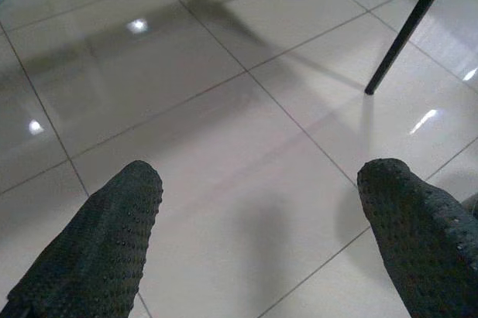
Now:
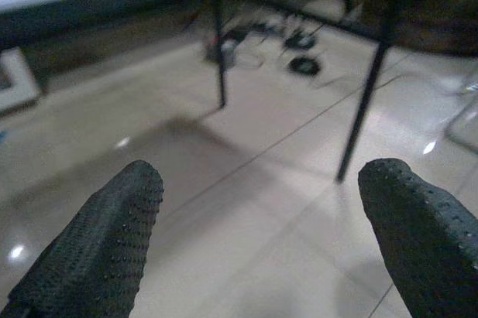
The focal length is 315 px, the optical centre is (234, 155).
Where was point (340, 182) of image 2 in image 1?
[370, 93]
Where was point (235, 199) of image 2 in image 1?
[253, 96]
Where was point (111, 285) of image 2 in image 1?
on the gripper
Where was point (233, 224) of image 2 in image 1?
[247, 122]
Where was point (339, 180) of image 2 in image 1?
[369, 91]
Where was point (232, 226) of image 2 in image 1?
[246, 123]
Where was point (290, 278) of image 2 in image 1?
[298, 183]
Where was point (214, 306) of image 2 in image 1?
[219, 197]
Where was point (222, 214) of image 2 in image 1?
[237, 110]
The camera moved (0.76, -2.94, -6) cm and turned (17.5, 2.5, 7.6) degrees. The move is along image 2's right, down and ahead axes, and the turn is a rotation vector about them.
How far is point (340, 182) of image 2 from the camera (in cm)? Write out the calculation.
Match in image 1: (370, 93)
Lens distortion: small
With the camera's turn undone = (370, 93) rotated by (-17.5, -2.5, -7.6) degrees = (349, 174)
Parallax in x = 349 − 340 = 9 px, too small to triangulate
Estimated depth ≈ 101.2 cm
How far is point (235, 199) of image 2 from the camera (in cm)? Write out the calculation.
Match in image 1: (253, 96)
Lens distortion: small
With the camera's turn undone = (253, 96) rotated by (-17.5, -2.5, -7.6) degrees = (238, 192)
Parallax in y = 192 − 199 = -7 px, too small to triangulate
Estimated depth ≈ 96.8 cm
